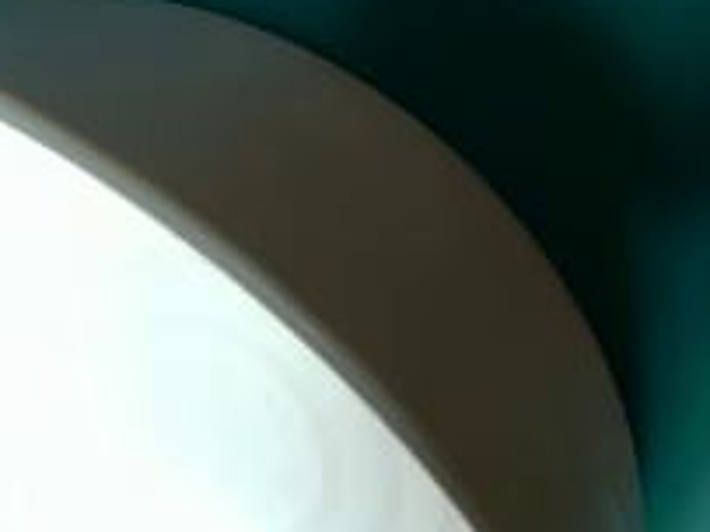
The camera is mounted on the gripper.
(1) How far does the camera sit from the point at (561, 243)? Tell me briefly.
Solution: Close to 108 mm.
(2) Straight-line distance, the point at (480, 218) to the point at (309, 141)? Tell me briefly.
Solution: approx 18 mm
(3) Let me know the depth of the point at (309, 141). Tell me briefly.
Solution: About 91 mm from the camera.
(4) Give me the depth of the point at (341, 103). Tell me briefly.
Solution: 101 mm, roughly.
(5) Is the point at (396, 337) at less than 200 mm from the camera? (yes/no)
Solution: yes
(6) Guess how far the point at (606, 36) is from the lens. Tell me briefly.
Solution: 98 mm or so.
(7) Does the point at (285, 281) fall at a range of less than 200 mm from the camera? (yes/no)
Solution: yes
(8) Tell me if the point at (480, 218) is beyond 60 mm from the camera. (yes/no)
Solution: yes
